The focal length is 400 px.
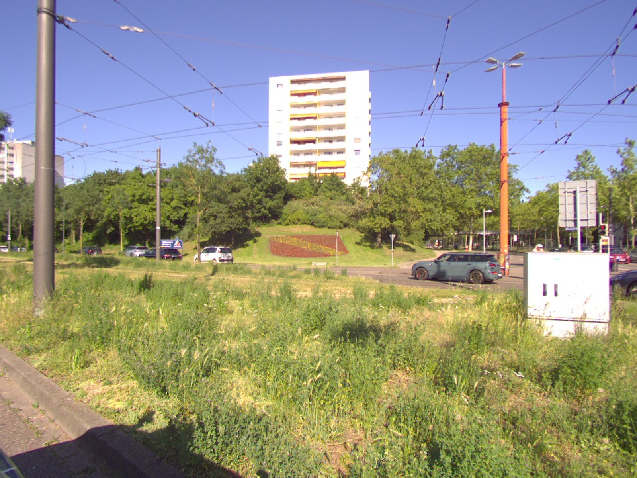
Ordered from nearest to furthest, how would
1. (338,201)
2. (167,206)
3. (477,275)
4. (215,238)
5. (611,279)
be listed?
(611,279)
(477,275)
(215,238)
(167,206)
(338,201)

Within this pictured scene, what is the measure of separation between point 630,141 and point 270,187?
4222 centimetres

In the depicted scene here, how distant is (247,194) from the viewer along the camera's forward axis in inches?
1709

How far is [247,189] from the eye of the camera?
51096mm

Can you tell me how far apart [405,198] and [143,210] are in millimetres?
33365

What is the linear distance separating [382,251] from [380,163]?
10.3 meters

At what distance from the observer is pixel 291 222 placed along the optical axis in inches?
2129

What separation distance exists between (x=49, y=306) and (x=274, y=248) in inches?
1576

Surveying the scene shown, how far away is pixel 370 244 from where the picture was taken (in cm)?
4954

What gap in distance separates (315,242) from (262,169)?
11.8 metres

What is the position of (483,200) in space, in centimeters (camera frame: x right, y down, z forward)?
(2804, -643, 6978)

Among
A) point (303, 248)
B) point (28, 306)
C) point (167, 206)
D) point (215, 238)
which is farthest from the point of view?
point (167, 206)

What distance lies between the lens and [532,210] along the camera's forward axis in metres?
78.8

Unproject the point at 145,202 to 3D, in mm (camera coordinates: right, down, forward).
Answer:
(-24351, -4986, 54432)

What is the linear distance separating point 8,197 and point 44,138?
53738 millimetres

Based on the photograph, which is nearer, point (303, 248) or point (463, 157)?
point (303, 248)

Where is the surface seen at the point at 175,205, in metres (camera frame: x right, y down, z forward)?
(-19.61, -4.41, 53.11)

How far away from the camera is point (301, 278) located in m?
18.0

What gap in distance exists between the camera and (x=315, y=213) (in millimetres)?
53686

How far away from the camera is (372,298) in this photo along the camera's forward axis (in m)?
9.49

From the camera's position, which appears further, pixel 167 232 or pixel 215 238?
pixel 167 232

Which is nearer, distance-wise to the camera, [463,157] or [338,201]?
[338,201]

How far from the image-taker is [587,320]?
6.66 metres
